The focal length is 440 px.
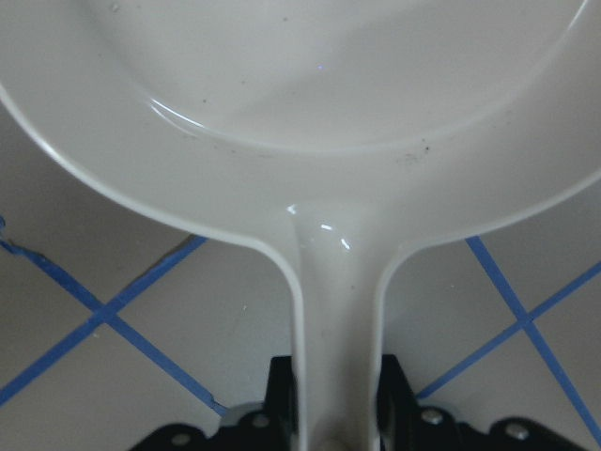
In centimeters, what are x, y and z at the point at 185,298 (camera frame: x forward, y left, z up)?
(30.7, 8.2, -5.0)

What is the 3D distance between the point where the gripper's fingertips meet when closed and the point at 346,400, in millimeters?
14

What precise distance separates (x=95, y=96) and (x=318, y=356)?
0.121m

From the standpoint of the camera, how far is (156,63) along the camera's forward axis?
0.571 ft

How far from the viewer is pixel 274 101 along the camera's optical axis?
7.16 inches

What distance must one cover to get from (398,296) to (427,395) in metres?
0.105

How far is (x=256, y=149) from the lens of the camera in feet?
0.604

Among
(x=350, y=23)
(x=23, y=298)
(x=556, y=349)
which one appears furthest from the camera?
(x=556, y=349)

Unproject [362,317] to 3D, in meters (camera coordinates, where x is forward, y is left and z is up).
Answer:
(0.148, -0.020, -0.031)

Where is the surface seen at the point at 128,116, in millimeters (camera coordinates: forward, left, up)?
(166, 66, 42)

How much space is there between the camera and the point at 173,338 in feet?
1.038

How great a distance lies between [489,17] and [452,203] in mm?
75

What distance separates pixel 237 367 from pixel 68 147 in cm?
24.1

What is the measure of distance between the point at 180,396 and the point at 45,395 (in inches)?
3.77

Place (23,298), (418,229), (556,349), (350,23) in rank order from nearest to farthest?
(418,229) < (350,23) < (23,298) < (556,349)

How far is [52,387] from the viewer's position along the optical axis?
0.315m

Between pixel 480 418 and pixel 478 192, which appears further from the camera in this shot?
pixel 480 418

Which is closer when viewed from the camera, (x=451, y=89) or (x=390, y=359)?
(x=390, y=359)

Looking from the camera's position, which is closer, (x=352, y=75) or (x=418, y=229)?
(x=418, y=229)

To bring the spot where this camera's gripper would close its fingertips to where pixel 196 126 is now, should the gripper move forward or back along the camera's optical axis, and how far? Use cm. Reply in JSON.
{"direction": "forward", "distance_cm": 2.2}

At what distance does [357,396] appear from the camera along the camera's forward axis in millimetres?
145

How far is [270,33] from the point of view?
0.563ft

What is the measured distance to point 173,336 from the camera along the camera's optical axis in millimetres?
316

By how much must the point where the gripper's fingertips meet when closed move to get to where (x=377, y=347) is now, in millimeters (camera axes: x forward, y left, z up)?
(-16, -13, 18)

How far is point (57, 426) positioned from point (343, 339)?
0.949 feet

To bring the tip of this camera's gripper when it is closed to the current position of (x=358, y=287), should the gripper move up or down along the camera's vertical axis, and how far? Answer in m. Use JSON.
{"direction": "up", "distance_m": 0.037}

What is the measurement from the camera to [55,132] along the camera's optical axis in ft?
0.436
